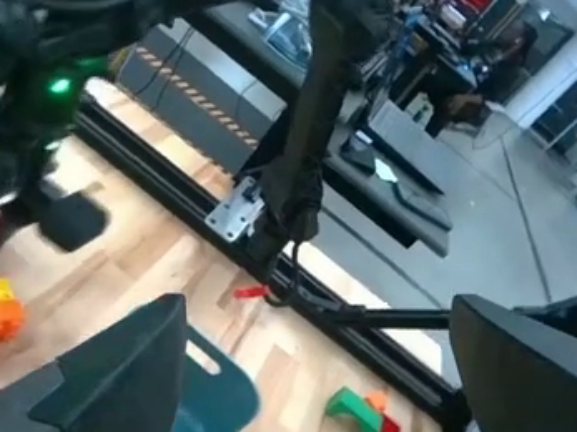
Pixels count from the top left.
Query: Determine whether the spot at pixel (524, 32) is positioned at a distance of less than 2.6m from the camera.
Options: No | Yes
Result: No
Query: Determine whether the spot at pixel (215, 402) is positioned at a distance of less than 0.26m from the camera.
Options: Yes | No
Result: No
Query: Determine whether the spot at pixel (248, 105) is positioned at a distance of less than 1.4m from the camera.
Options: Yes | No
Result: No
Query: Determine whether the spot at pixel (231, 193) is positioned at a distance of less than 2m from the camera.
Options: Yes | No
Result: Yes
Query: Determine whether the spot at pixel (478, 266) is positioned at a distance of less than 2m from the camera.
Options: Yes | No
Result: No
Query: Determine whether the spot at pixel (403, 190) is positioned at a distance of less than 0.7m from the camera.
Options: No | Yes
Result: No
